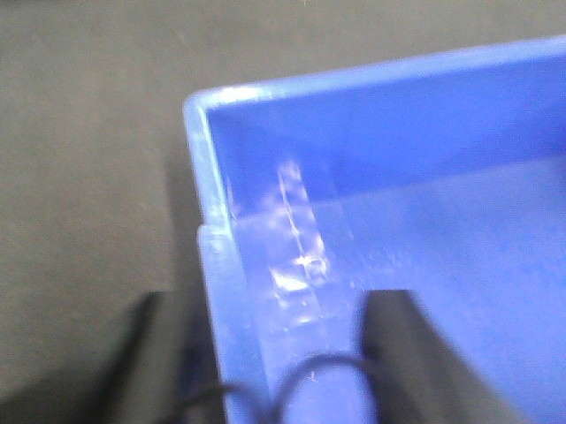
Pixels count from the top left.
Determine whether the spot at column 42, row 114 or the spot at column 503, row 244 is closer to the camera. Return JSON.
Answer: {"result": "spot at column 503, row 244"}
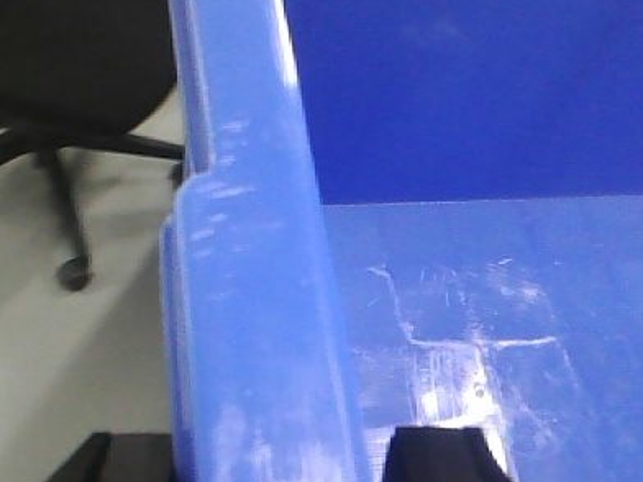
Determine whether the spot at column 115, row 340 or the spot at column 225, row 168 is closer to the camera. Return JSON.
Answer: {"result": "spot at column 225, row 168"}
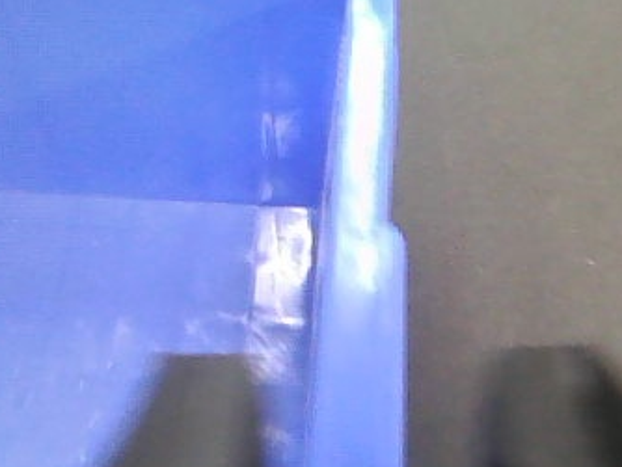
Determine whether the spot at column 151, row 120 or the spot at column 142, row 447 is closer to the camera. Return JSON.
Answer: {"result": "spot at column 142, row 447"}
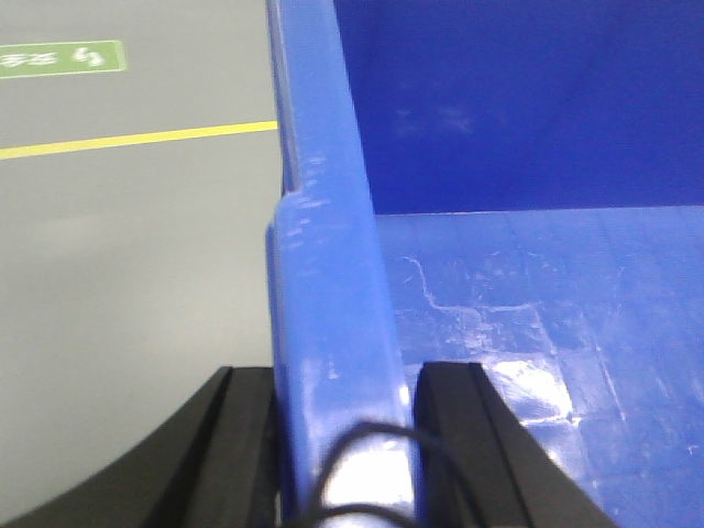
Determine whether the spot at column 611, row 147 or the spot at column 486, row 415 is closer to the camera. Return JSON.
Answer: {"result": "spot at column 486, row 415"}
